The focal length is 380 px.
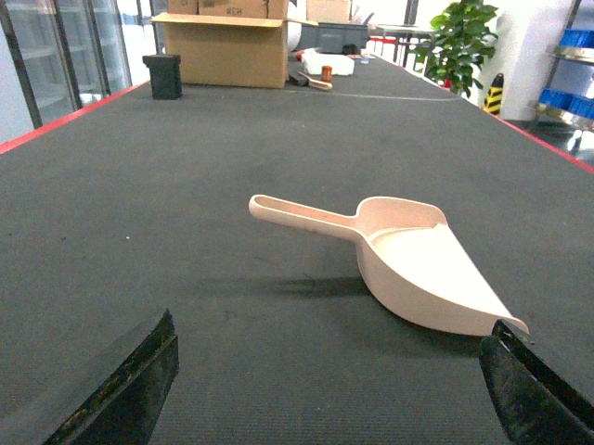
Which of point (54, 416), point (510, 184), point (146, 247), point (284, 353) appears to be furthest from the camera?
point (510, 184)

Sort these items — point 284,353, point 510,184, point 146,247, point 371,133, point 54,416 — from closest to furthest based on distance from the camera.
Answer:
1. point 54,416
2. point 284,353
3. point 146,247
4. point 510,184
5. point 371,133

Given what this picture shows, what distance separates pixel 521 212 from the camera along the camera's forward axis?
637 mm

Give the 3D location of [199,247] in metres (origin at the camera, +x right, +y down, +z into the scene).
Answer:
(-0.142, 0.021, 0.490)

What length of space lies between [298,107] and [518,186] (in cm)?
73.7

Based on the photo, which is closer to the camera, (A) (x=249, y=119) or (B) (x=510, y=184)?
(B) (x=510, y=184)

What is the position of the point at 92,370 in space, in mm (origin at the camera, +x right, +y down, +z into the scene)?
(-45, 29, 77)

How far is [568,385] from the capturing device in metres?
0.070

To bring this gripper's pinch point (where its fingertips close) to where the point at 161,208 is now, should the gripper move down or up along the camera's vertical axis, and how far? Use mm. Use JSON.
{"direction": "up", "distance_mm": 59}

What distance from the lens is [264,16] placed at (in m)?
1.369

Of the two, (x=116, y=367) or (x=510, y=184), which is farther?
(x=510, y=184)

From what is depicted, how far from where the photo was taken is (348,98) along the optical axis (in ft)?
4.500

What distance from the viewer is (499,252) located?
1.703ft

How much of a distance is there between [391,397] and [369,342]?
60 mm

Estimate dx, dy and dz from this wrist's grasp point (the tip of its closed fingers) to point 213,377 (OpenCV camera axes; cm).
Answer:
(-9.0, 10.5, 22.1)

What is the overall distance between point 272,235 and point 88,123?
28.58 inches

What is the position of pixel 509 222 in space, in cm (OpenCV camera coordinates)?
(32.6, -1.4, 59.8)

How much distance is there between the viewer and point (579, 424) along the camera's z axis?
6.8cm

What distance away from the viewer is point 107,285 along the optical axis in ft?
1.363

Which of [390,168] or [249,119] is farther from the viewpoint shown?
[249,119]

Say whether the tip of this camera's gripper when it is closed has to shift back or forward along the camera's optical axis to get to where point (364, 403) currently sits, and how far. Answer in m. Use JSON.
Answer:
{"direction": "forward", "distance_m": 0.209}

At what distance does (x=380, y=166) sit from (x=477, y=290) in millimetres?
418

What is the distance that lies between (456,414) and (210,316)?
0.801ft

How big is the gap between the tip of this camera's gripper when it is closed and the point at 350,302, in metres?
0.319

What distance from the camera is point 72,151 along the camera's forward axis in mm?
781

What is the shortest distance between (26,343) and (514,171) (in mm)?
897

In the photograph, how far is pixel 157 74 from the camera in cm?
117.2
